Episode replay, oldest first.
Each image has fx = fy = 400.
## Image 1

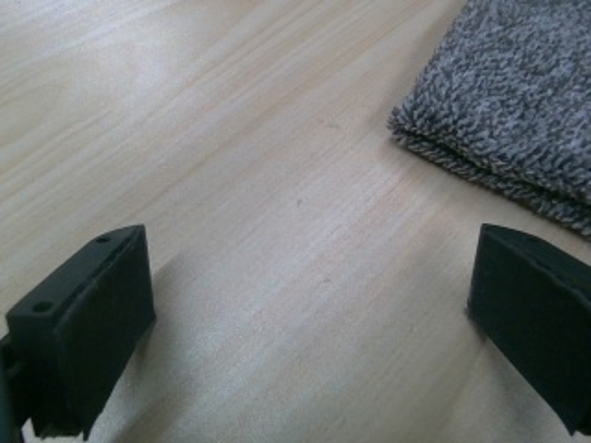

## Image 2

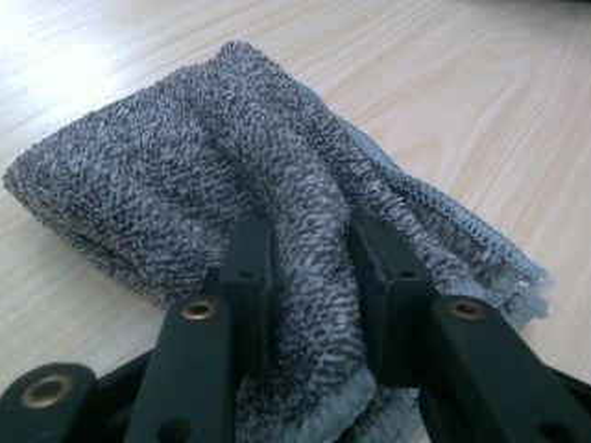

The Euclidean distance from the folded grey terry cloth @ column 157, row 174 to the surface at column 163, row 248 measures 0.022 m.
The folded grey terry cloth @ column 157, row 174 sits 0.104 m from the camera.
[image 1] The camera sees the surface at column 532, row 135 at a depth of 0.109 m.
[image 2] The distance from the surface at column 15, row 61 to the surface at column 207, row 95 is 0.123 m.
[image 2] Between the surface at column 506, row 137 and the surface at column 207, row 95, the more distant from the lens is the surface at column 506, row 137.
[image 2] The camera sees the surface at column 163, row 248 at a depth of 0.095 m.
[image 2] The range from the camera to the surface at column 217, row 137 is 0.113 m.
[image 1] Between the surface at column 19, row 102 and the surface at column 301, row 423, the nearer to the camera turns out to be the surface at column 301, row 423.
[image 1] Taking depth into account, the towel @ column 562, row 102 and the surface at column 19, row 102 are 0.169 m apart.
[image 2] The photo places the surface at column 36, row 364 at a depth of 0.106 m.
